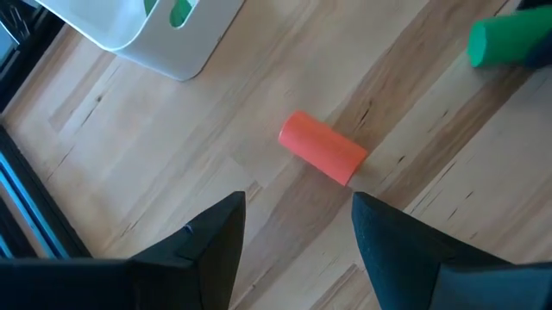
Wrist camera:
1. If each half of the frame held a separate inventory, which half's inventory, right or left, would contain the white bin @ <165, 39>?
left
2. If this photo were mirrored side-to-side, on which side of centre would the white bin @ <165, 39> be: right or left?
right
